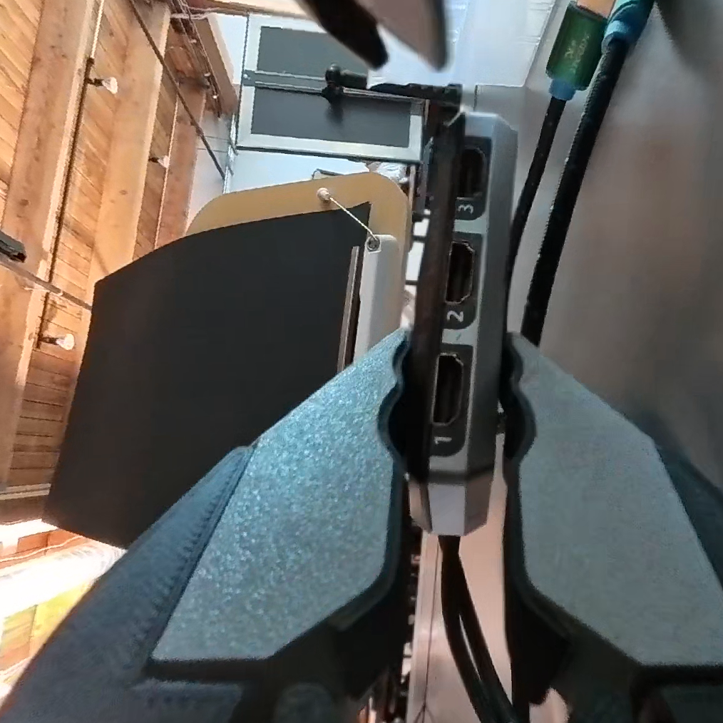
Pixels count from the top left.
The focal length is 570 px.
The camera sees the spot at (510, 304) at a depth of 347mm.
Between the switch located at (460, 373) and the spot at (500, 96), the one that comes first in depth is the switch located at (460, 373).
Along the camera's viewing axis, the spot at (468, 426) is 108mm out.
The estimated distance from the switch located at (460, 373) to the spot at (468, 426) is 12mm.
Seen from the camera, the spot at (617, 598) lies at a depth of 64mm.
